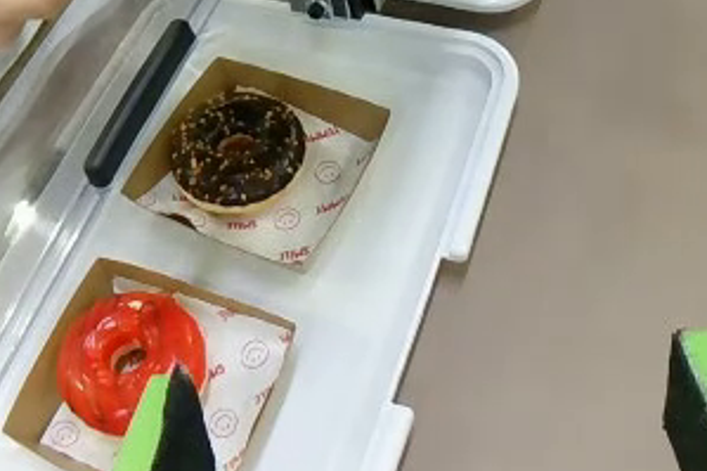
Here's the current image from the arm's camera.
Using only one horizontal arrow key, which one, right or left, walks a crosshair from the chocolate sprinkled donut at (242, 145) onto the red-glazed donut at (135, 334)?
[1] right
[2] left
[2] left
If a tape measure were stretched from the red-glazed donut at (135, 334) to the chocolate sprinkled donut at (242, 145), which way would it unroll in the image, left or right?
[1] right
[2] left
[1] right
